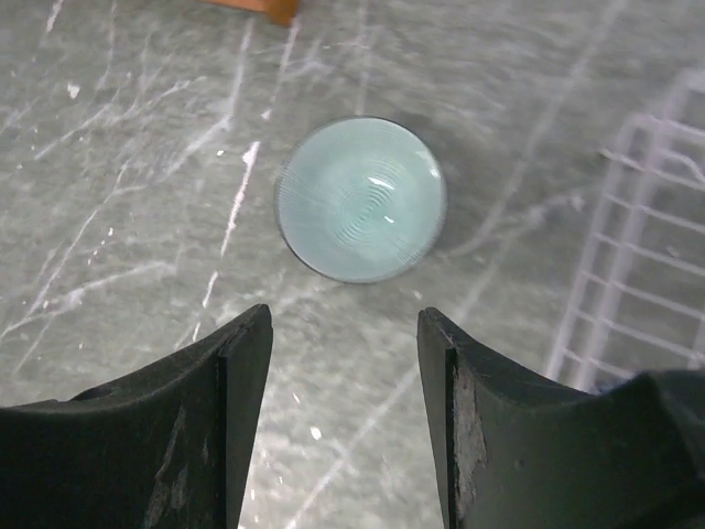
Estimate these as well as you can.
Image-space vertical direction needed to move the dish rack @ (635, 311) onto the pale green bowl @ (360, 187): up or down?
Up

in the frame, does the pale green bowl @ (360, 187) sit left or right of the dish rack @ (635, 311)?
Left

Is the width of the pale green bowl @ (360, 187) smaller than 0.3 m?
Yes

